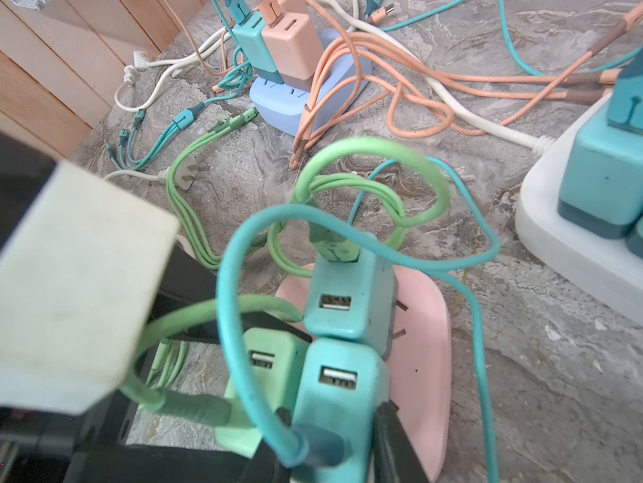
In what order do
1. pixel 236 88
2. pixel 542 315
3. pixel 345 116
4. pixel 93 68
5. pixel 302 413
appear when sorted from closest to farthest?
pixel 302 413
pixel 542 315
pixel 345 116
pixel 236 88
pixel 93 68

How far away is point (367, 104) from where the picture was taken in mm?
262

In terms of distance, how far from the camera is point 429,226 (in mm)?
200

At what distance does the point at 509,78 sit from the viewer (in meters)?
0.222

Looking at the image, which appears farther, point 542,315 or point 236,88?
point 236,88

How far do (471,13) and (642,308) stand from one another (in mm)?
259

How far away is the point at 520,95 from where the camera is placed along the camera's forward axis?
0.699 ft

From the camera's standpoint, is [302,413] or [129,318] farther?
[302,413]

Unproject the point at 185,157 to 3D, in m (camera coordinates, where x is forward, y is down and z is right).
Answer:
(0.343, -0.085, -0.147)

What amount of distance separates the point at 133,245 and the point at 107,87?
2.181 ft

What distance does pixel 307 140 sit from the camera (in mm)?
248

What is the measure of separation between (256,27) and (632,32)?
0.262 meters

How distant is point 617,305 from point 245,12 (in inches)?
12.01

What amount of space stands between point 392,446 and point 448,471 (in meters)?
0.094

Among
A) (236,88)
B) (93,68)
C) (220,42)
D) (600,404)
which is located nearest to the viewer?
(600,404)

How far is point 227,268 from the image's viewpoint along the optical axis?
0.067 metres

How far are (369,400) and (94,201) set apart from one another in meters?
0.084

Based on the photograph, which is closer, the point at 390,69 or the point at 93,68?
the point at 390,69

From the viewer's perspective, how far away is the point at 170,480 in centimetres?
9.9

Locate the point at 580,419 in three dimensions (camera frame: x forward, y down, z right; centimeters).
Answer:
(13.2, 7.1, 11.0)

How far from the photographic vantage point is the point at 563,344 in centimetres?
14.6

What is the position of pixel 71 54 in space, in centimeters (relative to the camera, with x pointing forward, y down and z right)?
(51.8, -28.6, -40.8)

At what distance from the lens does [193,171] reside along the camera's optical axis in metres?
0.335
